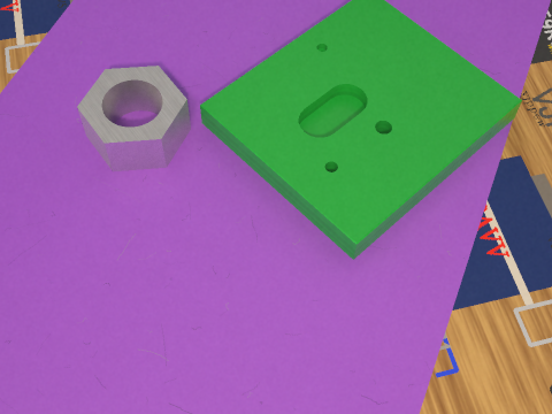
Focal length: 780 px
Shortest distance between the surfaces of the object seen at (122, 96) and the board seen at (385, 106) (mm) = 6
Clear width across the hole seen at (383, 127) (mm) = 7
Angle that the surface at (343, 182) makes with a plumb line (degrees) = 90
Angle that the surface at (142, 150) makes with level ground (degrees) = 90
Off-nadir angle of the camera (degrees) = 31
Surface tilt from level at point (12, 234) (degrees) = 0
